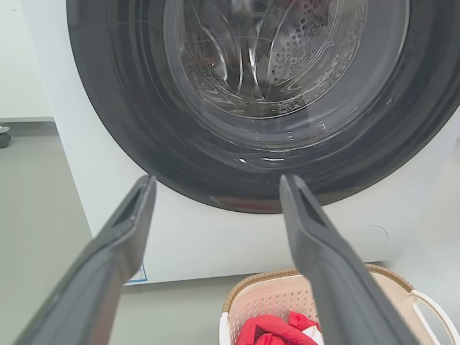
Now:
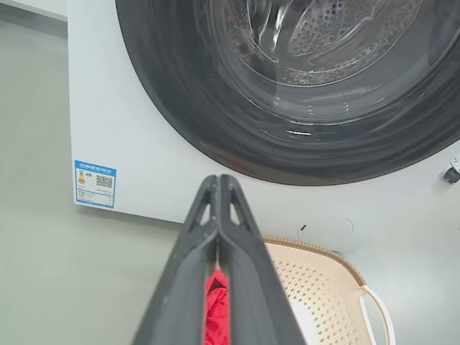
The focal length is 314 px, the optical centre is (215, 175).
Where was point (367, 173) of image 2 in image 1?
[376, 176]
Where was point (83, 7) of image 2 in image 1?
[68, 112]
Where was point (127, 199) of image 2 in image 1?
[157, 267]
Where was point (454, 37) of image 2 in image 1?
[407, 26]
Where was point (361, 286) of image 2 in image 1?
[410, 292]
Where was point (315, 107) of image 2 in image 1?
[302, 130]
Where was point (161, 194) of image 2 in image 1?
[186, 253]
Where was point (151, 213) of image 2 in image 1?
[184, 274]
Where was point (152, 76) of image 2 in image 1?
[143, 150]
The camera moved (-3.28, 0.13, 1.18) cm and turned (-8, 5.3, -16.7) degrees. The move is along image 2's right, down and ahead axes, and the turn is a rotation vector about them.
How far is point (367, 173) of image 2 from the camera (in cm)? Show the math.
Same point in image 1: (376, 176)
Lens distortion: small
With the camera's turn undone = (376, 176) rotated by (8, -5.3, 16.7) degrees = (341, 174)
Parallax in x = 341 - 367 = -26 px
Pixels from centre = 341 - 215 = 126 px
Depth = (focal length * move right - pixels from centre * move ahead) / parallax = (314 * (-3.28) - 126 * 1.18) / (-26) = (-1029.92 - 148.68) / (-26) = -1178.6 / (-26) = 45.3 cm
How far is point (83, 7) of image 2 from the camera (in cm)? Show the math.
Same point in image 1: (68, 112)
Lens distortion: small
With the camera's turn undone = (68, 112) rotated by (8, -5.3, 16.7) degrees = (57, 12)
Parallax in x = 57 - 83 = -26 px
Pixels from centre = 57 - 215 = -158 px
Depth = (focal length * move right - pixels from centre * move ahead) / parallax = (314 * (-3.28) - (-158) * 1.18) / (-26) = (-1029.92 - (-186.44)) / (-26) = -843.48 / (-26) = 32.4 cm
